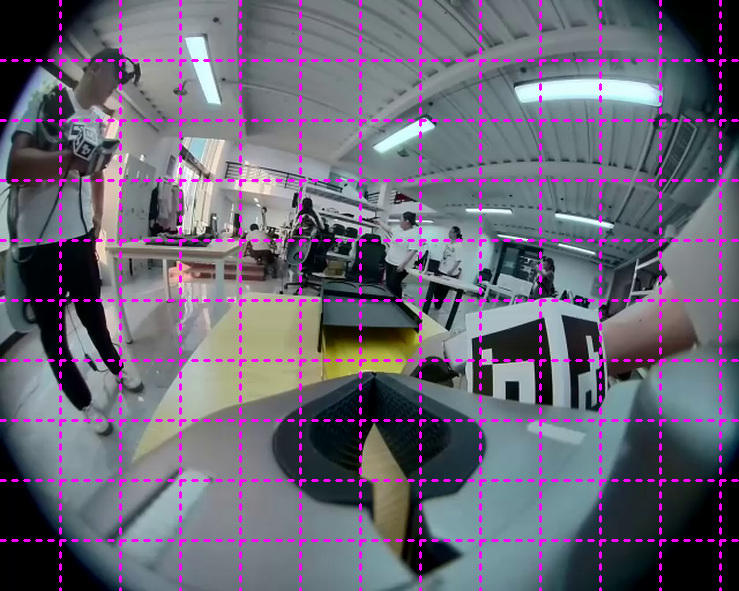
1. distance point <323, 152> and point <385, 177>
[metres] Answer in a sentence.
Point <323, 152> and point <385, 177> sit about 4.12 m from each other.
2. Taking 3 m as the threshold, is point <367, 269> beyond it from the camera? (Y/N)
Y
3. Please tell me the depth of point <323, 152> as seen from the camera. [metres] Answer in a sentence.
Seen from the camera, point <323, 152> lies at a depth of 7.49 m.
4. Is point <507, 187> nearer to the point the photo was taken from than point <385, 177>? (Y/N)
Y
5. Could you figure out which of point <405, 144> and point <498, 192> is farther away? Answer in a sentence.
From the camera's viewpoint, the farther of point <405, 144> and point <498, 192> is point <498, 192>.
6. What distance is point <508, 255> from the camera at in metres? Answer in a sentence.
Point <508, 255> is at a depth of 14.00 m.
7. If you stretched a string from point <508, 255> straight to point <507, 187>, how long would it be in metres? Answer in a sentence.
The straight-line distance between point <508, 255> and point <507, 187> is 8.83 m.
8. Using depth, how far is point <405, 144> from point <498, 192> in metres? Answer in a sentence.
The real-world distance between point <405, 144> and point <498, 192> is approximately 6.18 m.
